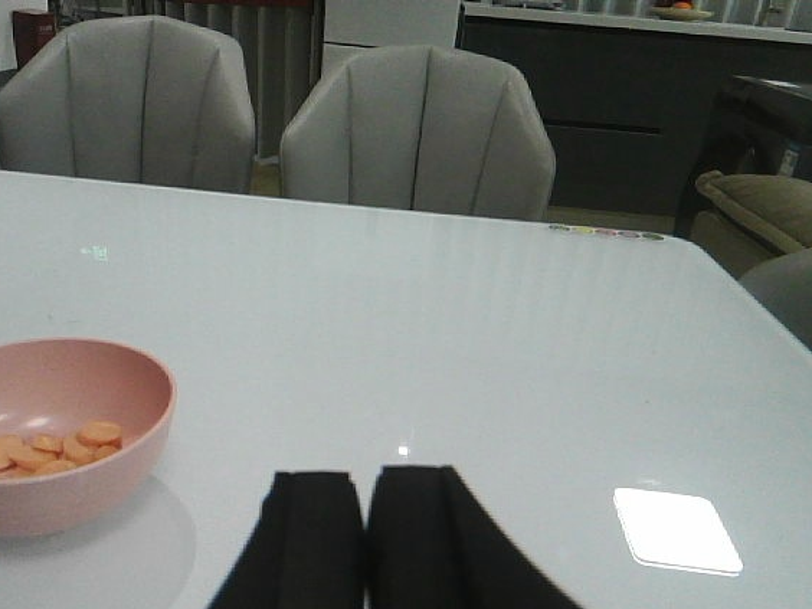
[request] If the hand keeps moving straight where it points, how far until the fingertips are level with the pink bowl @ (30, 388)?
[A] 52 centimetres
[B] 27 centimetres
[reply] B
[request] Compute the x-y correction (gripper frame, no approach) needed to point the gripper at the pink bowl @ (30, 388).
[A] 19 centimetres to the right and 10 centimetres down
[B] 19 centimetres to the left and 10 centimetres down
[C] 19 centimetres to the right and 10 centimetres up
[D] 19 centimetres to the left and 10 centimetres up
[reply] B
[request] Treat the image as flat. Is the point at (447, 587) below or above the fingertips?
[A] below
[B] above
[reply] A
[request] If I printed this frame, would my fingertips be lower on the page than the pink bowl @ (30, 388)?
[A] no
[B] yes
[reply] B
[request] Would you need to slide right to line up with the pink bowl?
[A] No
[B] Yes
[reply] A
